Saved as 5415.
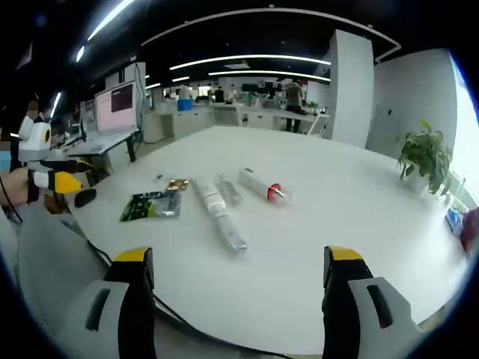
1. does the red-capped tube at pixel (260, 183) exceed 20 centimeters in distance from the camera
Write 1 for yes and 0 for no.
1
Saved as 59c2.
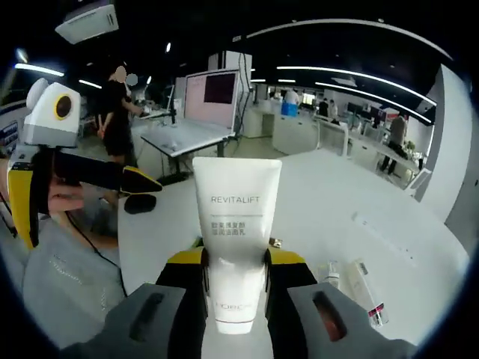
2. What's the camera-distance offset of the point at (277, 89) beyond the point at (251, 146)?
113.7 centimeters
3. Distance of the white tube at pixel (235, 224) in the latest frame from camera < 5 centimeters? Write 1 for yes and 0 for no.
0
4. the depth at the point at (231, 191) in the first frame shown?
37.0 centimeters
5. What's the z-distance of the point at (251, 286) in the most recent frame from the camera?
10.6 centimeters
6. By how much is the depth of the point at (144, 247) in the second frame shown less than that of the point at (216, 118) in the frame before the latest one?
190.3 centimeters
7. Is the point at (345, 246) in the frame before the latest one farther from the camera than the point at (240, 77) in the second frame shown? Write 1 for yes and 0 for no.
0
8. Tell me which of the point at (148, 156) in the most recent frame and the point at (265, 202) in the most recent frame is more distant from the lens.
the point at (148, 156) in the most recent frame
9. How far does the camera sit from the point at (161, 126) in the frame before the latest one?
338.7 centimeters
